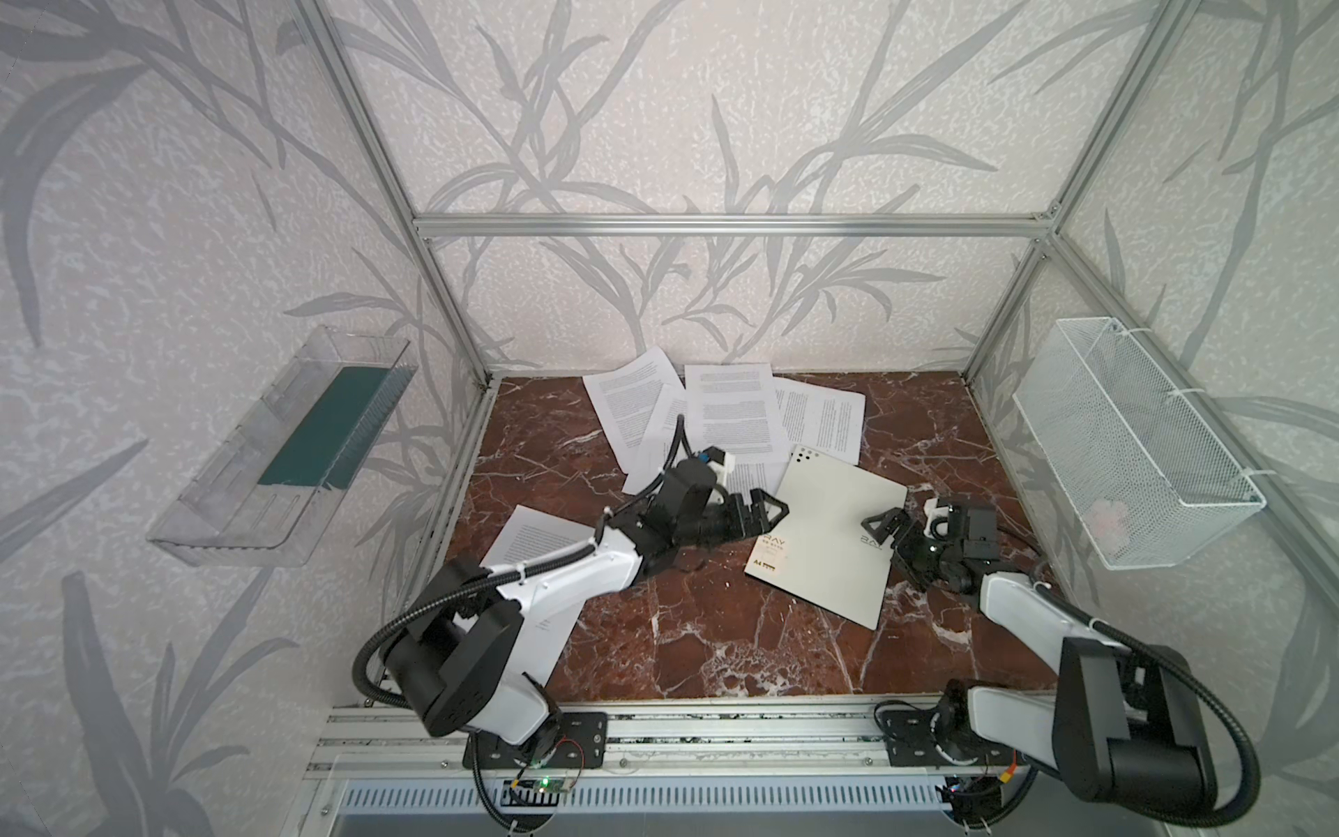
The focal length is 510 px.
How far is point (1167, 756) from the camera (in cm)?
42.0
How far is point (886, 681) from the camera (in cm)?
81.3
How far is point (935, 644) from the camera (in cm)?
85.1
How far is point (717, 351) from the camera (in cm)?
123.3
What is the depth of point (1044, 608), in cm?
54.2
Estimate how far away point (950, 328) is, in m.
1.19
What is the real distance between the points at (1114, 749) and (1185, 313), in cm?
63.4
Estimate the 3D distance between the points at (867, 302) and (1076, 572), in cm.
66.1
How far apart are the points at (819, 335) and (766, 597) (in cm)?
61.7
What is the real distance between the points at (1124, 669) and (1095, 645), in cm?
3.7
